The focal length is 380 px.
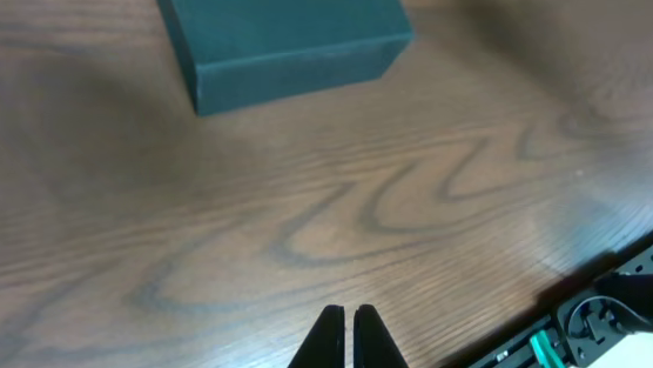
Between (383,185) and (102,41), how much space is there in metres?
0.290

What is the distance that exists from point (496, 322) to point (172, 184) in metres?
0.354

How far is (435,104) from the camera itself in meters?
0.444

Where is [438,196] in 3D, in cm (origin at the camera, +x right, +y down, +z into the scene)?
(12.4, 1.4, 41.4)

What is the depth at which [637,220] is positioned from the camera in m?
0.507

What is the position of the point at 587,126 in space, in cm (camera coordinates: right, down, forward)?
(37.4, -8.2, 52.2)

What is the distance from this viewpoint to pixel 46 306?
0.286 meters

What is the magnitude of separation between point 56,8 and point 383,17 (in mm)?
284

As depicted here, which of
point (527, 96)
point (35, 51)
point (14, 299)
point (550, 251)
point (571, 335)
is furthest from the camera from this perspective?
point (527, 96)

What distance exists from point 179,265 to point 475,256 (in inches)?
11.75

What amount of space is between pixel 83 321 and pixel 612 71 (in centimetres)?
74.5

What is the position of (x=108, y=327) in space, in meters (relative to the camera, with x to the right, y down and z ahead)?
(-0.164, 0.108, 0.293)

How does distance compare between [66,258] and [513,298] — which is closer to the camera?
[66,258]

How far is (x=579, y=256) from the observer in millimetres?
457

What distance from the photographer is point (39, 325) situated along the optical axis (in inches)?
11.10

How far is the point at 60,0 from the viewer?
1.128 ft

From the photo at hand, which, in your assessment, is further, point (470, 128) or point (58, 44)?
point (470, 128)

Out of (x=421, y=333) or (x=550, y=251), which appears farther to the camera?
(x=550, y=251)

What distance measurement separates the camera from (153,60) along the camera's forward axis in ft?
1.166

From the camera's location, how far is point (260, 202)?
1.157ft

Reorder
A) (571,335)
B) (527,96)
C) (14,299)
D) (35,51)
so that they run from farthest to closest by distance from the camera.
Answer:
(527,96) → (571,335) → (35,51) → (14,299)

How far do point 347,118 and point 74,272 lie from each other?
0.274 meters

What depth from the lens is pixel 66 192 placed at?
0.308 meters
